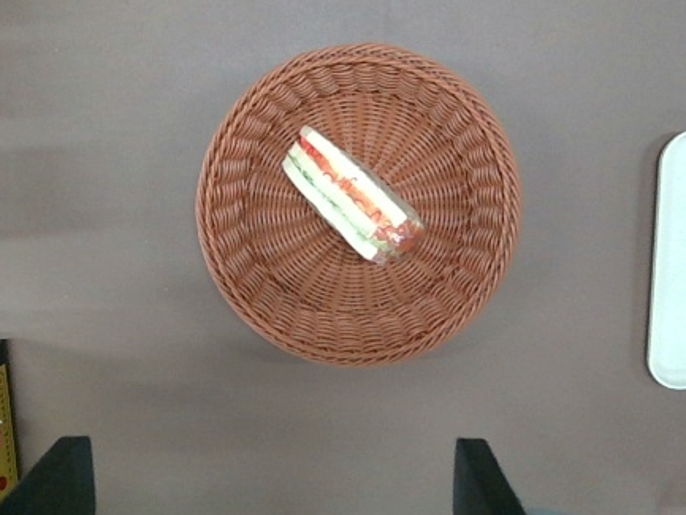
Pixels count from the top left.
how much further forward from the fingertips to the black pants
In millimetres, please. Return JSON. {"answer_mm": null}
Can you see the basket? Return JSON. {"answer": true}
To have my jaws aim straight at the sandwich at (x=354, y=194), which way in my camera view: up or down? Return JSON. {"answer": "up"}
